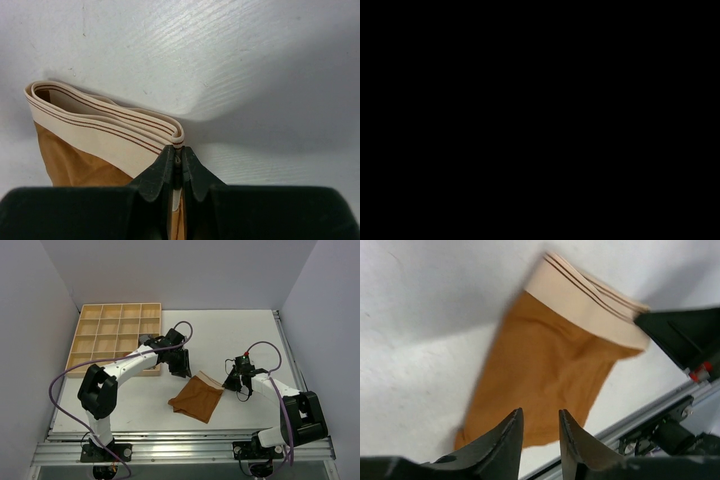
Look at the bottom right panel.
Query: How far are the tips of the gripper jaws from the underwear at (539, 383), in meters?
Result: 0.112 m
